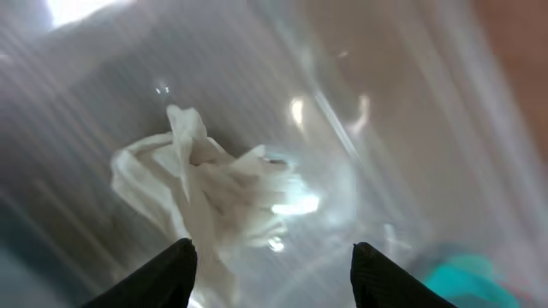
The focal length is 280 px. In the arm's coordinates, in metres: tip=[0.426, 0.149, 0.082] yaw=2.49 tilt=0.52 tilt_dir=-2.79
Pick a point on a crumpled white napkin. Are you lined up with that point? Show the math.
Crumpled white napkin: at (205, 192)
Spot straight below the gripper: (234, 205)
Offset right in the picture ≈ -0.018 m
Offset up in the picture ≈ 0.009 m
Picture right, in the arm's axes = (cos(yaw), sin(yaw)) = (cos(2.49), sin(2.49)) = (-0.795, 0.606)
Picture up, in the arm's axes = (-sin(yaw), cos(yaw)) = (-0.606, -0.795)
Move = offset right × picture right + offset up × picture up = -0.018 × (-0.795, 0.606) + 0.009 × (-0.606, -0.795) = (0.009, -0.018) m
Target = tip + move = (0.426, 0.149) + (0.009, -0.018) = (0.435, 0.131) m
Length of the move = √(0.009² + (-0.018)²) = 0.02012 m
Lined up (within 0.02 m)? 0.02012 ≥ 0.02, so no
